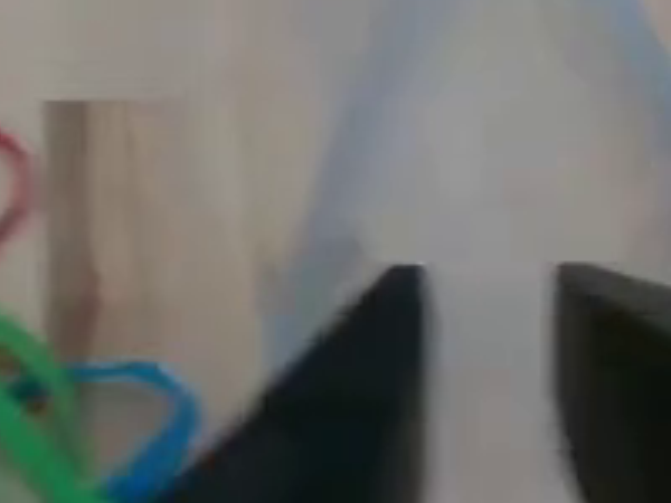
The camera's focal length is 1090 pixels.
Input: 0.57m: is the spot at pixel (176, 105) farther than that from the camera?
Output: no
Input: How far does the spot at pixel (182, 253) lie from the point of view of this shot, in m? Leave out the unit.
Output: 0.240
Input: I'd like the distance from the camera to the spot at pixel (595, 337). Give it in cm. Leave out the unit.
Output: 8.9
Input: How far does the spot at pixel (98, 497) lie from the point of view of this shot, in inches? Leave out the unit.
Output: 8.4
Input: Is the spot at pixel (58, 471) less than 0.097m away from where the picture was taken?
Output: no
